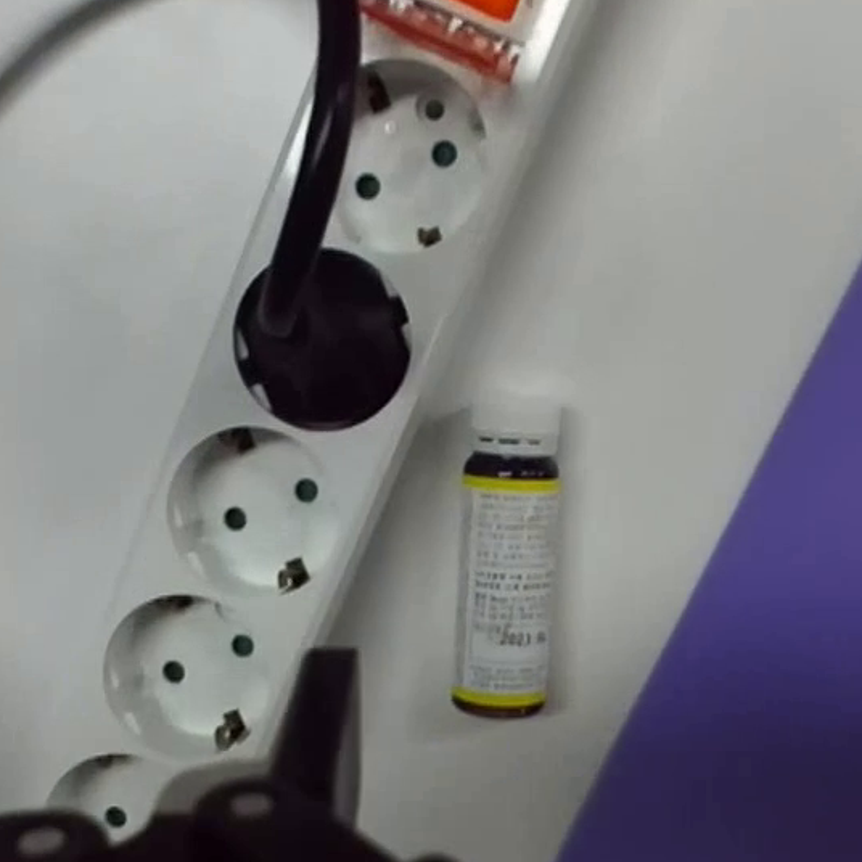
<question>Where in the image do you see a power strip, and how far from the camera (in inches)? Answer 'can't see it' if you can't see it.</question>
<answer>column 246, row 510, 11.4 inches</answer>
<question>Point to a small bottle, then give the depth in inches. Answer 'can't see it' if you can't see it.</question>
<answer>column 508, row 581, 11.2 inches</answer>
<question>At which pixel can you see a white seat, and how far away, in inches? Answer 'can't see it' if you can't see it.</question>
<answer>can't see it</answer>
